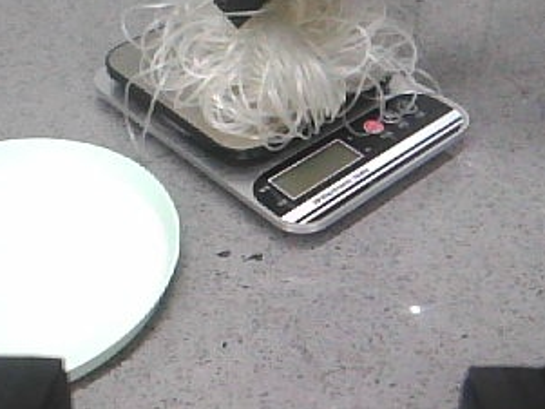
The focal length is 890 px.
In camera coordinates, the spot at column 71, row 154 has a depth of 20.0 in.
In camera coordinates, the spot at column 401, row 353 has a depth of 16.4 in.
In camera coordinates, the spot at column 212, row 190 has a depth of 19.9 in.
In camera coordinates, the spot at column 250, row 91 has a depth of 19.2 in.
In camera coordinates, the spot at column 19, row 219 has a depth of 19.1 in.
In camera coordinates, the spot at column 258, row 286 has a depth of 17.7 in.
